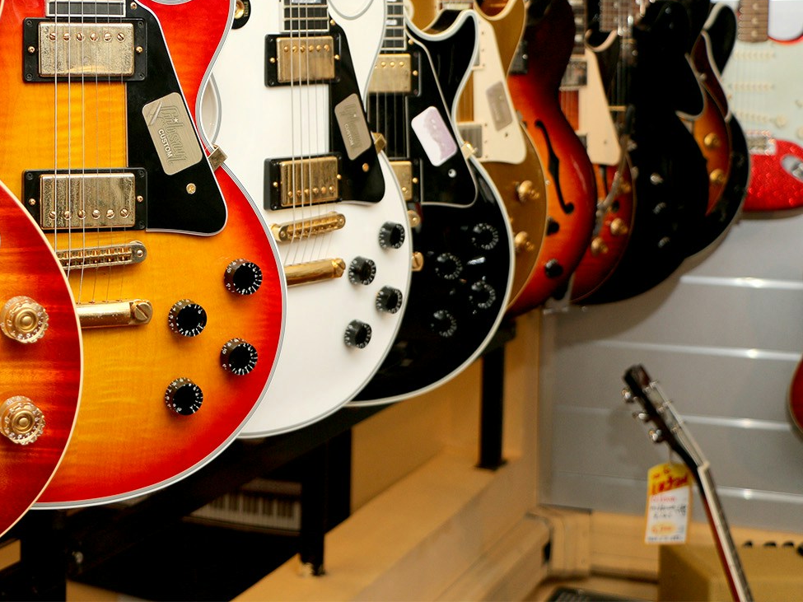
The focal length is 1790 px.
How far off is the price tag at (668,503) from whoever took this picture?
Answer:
1.9 metres
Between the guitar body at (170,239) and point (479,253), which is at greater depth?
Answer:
point (479,253)
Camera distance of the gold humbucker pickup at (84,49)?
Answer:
1.2 metres
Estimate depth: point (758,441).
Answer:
2.3 metres
